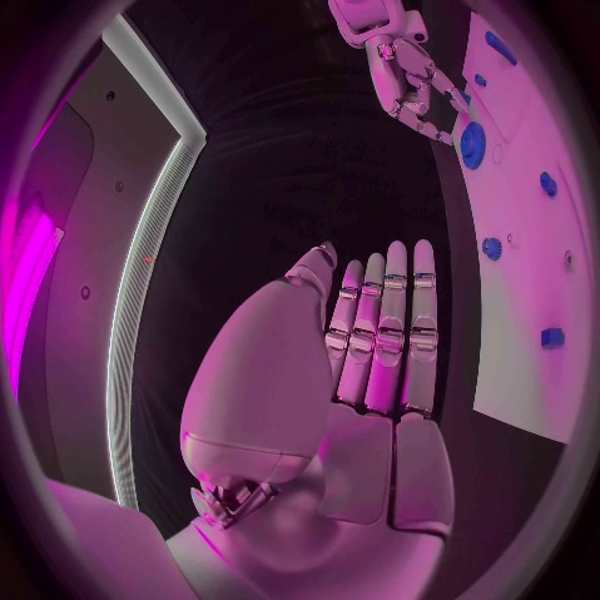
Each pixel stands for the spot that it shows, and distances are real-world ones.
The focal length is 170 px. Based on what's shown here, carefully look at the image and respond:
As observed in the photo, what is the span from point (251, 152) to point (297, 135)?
287 millimetres

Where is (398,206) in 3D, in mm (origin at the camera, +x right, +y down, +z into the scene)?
(381, -293, 560)

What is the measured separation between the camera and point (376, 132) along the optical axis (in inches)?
26.23

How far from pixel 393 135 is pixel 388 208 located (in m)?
0.409

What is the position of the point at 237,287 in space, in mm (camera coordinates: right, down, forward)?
(-257, -42, 676)

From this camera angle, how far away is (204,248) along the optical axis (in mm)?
785

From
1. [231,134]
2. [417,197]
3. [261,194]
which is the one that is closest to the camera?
[417,197]

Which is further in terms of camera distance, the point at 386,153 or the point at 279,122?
the point at 279,122

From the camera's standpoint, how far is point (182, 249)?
849 millimetres

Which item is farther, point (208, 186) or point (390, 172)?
point (208, 186)

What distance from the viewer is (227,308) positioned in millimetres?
672

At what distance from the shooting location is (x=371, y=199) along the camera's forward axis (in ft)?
1.960

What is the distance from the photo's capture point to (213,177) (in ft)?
2.992

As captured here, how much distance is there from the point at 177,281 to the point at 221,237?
0.341 meters

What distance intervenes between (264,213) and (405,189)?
604mm

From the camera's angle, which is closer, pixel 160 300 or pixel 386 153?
pixel 386 153

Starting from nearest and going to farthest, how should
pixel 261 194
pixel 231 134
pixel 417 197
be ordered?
pixel 417 197, pixel 261 194, pixel 231 134

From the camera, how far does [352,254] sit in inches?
22.62

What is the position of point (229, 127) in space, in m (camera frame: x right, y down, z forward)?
(-0.557, -1.095, 1.027)

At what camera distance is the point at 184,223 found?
898 mm

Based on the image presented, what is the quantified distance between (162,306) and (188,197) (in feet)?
2.016

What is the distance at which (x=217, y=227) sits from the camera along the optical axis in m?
0.788

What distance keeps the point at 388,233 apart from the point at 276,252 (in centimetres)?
42.8
